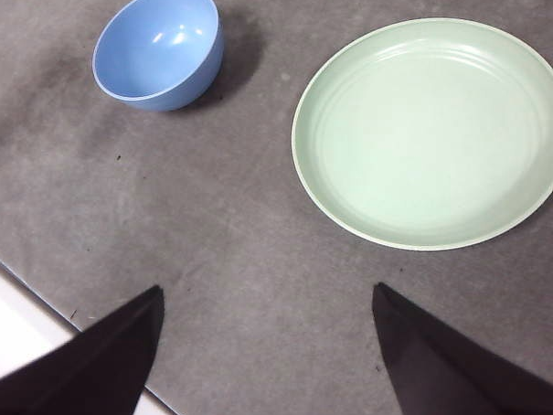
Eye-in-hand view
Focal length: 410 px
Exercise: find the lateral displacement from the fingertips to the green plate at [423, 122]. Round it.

right 13 centimetres

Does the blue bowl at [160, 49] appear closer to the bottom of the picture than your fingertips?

nope

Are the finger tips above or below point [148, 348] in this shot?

above

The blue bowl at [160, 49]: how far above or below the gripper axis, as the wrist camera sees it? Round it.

up 6 centimetres

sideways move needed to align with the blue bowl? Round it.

left 12 centimetres

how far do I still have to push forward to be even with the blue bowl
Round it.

37 centimetres

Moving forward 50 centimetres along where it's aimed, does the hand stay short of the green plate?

nope

